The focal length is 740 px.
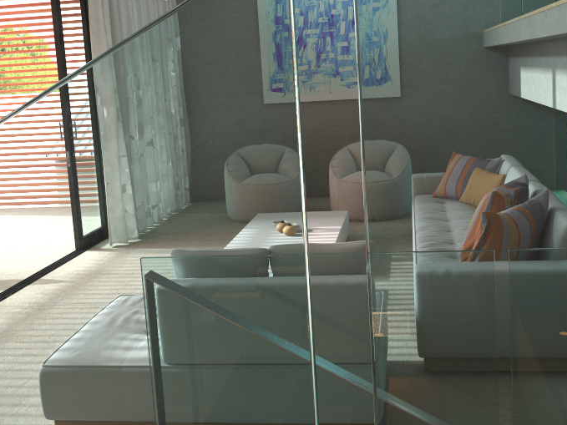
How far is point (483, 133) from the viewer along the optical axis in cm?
51

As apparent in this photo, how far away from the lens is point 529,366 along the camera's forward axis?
1.78 ft

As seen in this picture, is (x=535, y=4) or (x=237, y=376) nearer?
(x=535, y=4)

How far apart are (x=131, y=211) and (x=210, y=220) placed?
62 mm

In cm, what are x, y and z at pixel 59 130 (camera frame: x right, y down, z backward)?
(-17, -6, -57)

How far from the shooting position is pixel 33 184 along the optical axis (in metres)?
0.58

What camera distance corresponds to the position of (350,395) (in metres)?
2.85

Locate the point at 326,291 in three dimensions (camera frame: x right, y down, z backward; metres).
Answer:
(0.16, 0.30, -2.78)

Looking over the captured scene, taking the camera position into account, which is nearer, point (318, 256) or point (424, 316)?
point (424, 316)

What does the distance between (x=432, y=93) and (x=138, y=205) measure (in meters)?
0.24

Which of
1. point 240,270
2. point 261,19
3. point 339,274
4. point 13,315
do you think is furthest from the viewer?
point 339,274

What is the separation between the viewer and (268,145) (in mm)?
541

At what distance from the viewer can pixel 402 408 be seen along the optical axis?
57 centimetres

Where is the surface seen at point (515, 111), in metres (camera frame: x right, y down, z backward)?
(0.16, -0.07, -0.51)

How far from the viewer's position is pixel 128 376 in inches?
23.5

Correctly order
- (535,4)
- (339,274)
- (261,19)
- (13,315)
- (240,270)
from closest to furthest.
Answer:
(535,4) < (261,19) < (240,270) < (13,315) < (339,274)

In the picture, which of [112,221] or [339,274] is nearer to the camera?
[112,221]

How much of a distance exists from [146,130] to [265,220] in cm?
11

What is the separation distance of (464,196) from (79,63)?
7.44 metres

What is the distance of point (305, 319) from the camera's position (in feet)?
1.85

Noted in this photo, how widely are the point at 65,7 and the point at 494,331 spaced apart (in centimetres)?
733

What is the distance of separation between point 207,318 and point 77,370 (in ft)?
0.39

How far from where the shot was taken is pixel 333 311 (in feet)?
9.17
